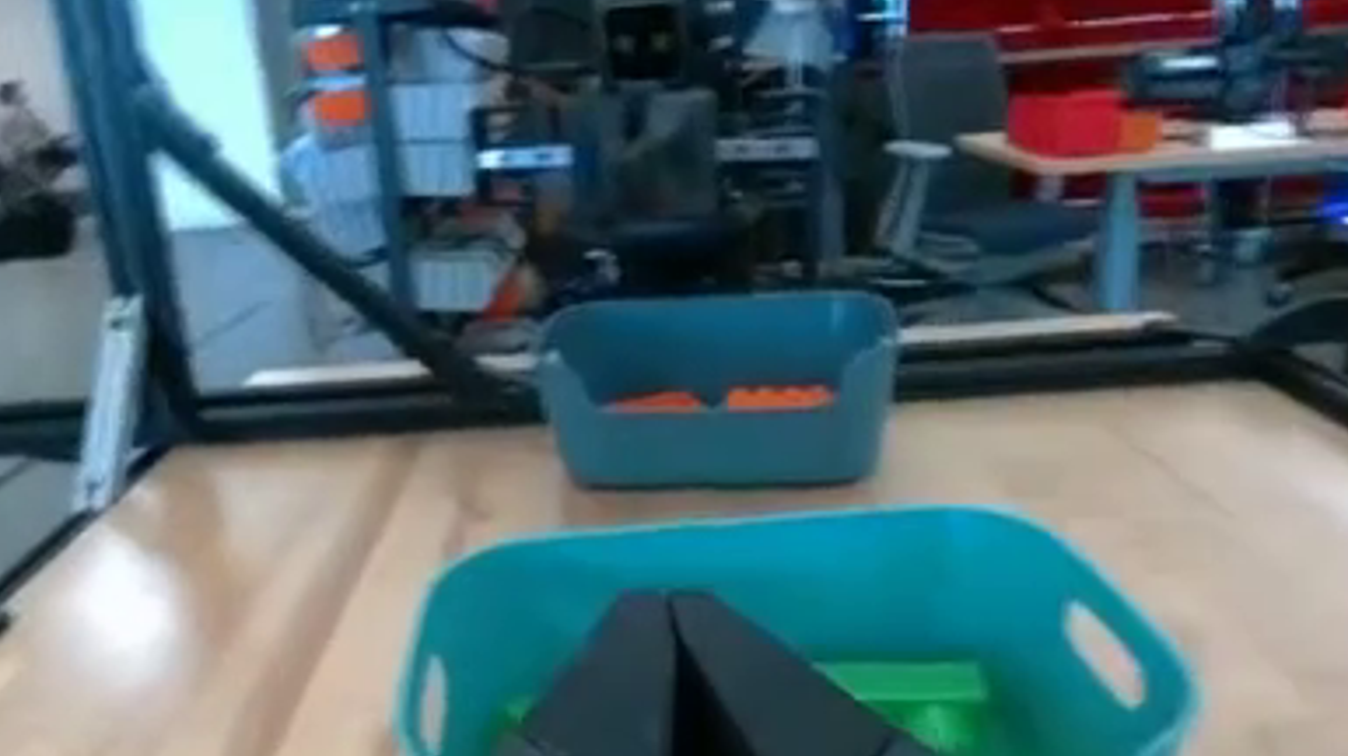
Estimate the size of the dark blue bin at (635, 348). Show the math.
Physical size ≈ 18.1 cm
Opposite edges: (541, 393), (891, 387)
Apparent size = √((891 - 541)² + (393 - 387)²) = 350 px
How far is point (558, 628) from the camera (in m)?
0.409
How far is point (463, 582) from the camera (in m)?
0.385
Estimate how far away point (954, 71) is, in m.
3.679
